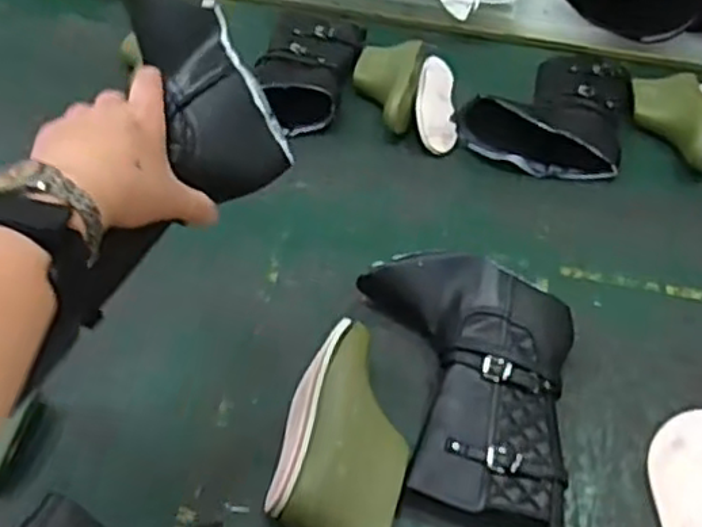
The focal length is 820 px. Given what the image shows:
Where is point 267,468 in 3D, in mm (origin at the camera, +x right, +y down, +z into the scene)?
(-68, 167, 687)

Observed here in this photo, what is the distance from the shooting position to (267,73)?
1011 millimetres

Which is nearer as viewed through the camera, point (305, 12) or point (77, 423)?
point (77, 423)

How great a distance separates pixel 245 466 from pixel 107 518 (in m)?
0.113

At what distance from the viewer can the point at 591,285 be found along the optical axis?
849mm

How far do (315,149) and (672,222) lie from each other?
42.7 cm

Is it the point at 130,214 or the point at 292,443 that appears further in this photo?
the point at 292,443

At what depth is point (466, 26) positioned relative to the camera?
3.761ft

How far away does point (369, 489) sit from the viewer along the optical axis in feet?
2.101

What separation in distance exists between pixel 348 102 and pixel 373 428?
0.507 m

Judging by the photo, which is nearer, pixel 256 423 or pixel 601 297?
pixel 256 423

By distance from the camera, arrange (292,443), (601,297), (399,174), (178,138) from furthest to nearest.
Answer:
(399,174)
(601,297)
(292,443)
(178,138)

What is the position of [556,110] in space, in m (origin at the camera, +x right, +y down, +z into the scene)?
(0.254, -0.189, 1.005)

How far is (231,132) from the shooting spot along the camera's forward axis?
1.665 ft

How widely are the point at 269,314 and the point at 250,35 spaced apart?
0.450 meters

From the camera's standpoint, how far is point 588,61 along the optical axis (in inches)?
42.45

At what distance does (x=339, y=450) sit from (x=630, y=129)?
0.612 metres

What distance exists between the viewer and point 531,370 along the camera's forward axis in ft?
2.358

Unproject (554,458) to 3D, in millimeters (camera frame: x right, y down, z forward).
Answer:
(167, 160, 683)

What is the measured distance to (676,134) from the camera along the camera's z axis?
38.08 inches

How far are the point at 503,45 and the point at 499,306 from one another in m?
0.540

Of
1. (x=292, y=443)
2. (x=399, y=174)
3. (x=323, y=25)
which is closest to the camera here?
(x=292, y=443)

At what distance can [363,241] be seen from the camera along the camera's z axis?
88.6 centimetres
